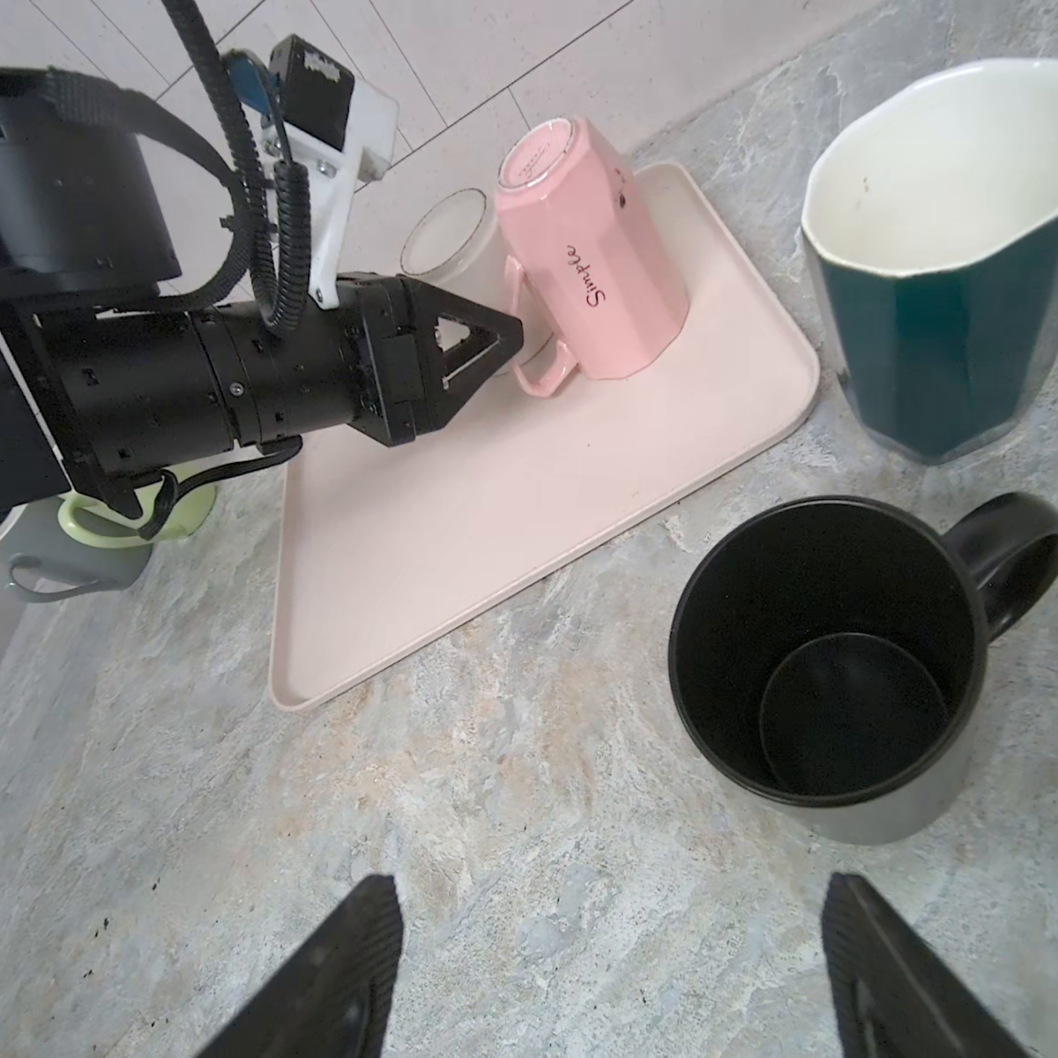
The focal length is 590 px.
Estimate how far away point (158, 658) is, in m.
0.500
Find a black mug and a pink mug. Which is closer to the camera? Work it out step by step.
Black mug: at (840, 614), depth ≈ 23.2 cm
Pink mug: at (587, 251), depth ≈ 31.2 cm
Depths: 23.2 < 31.2
Closer: black mug
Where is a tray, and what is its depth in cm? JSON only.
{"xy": [428, 526], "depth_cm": 40.2}
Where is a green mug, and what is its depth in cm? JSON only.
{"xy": [951, 211], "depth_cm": 20.6}
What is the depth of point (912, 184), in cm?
20.7
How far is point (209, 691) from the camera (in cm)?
44.6
